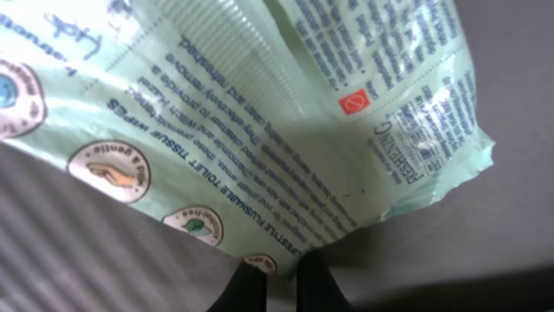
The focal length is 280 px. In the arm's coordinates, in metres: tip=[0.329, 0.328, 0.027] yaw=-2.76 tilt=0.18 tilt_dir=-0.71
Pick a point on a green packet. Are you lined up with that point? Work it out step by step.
Green packet: at (335, 105)
Where the gripper would land: (276, 250)
Offset right in the picture ≈ 0.016 m
Offset up in the picture ≈ 0.051 m
Picture right, in the arm's axes = (cos(yaw), sin(yaw)) = (cos(-2.76), sin(-2.76)) = (-0.928, -0.372)
Picture up, in the arm's axes = (-sin(yaw), cos(yaw)) = (0.372, -0.928)
Move = offset right × picture right + offset up × picture up = 0.016 × (-0.928, -0.372) + 0.051 × (0.372, -0.928) = (0.004, -0.053) m
New position = tip + move = (0.329, 0.328) + (0.004, -0.053) = (0.333, 0.275) m
Distance to move = √(0.004² + (-0.053)²) = 0.053 m
Lined up (within 0.02 m)? 0.053 ≥ 0.02, so no
